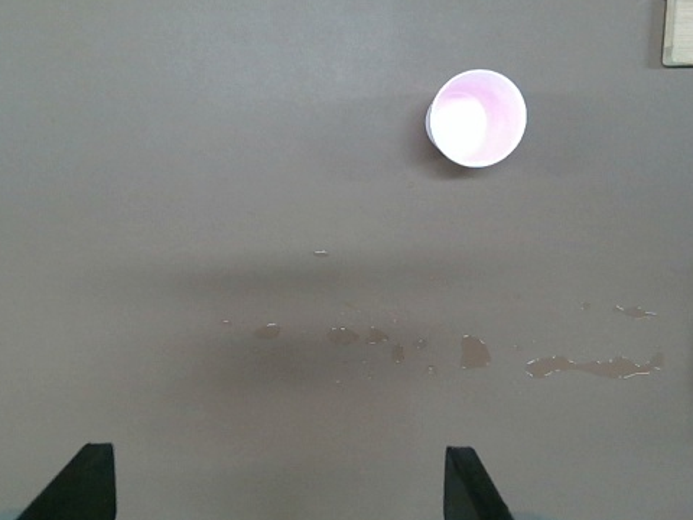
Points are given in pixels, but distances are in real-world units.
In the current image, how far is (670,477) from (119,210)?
0.635 meters

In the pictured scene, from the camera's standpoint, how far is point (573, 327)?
0.575 meters

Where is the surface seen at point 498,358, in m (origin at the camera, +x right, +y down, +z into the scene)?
(0.154, 0.100, 0.578)

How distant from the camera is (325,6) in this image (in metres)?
0.498

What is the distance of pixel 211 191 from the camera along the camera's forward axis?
0.527m

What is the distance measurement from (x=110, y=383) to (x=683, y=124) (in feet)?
2.017

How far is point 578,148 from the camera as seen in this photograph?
538mm

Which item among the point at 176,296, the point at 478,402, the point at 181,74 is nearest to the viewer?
the point at 181,74

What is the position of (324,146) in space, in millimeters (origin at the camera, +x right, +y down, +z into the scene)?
(-21, -107, 524)

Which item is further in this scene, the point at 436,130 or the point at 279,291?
the point at 279,291

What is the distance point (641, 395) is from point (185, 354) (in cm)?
47.0

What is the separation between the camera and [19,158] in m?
0.511

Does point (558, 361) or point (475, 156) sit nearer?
point (475, 156)

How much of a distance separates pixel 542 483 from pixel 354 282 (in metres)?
0.299

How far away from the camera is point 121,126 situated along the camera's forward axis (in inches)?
20.08

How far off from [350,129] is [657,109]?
289 millimetres

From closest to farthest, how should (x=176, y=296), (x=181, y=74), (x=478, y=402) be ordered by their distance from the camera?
(x=181, y=74), (x=176, y=296), (x=478, y=402)

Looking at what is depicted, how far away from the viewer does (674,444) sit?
23.87 inches

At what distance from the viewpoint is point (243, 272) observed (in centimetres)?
54.5

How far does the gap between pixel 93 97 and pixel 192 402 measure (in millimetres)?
314

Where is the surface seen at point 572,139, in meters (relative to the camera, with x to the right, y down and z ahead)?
(0.213, -0.114, 0.536)

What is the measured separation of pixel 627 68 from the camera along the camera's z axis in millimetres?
524

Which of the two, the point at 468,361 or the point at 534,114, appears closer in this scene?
the point at 534,114
